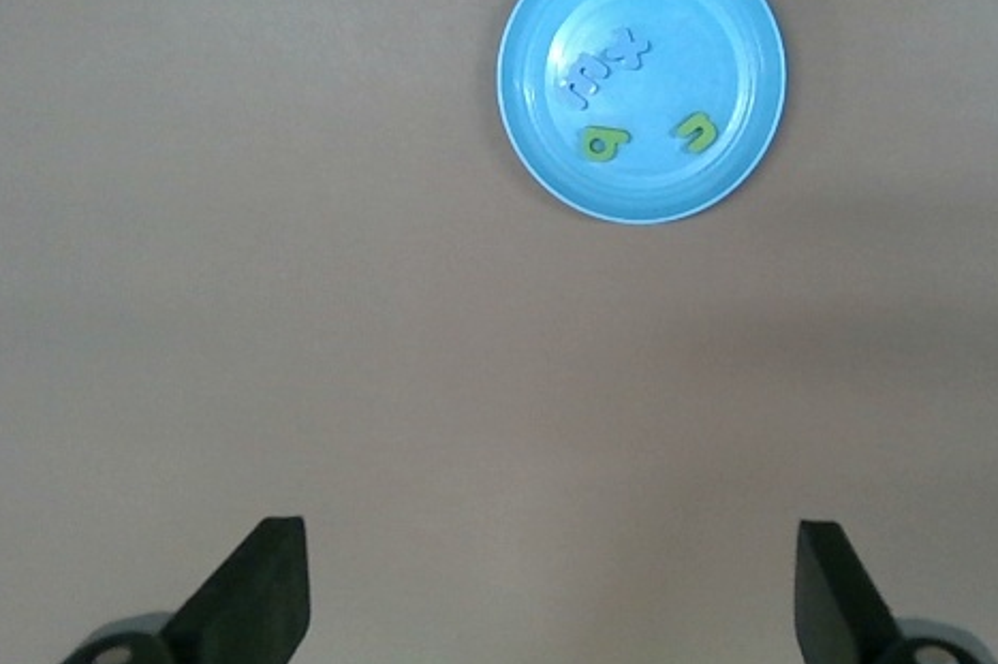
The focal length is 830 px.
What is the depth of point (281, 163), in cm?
61.4
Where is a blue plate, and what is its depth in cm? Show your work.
Position in the image: (723, 33)
Opposite edges: (496, 77), (785, 77)
Apparent size = 785 - 496 = 289 px
Physical size: about 20.0 cm
Depth = focal length * physical size / apparent size = 830 * 20.0 / 289 = 57.4 cm
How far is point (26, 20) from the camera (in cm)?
59.7
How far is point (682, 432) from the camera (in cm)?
64.6
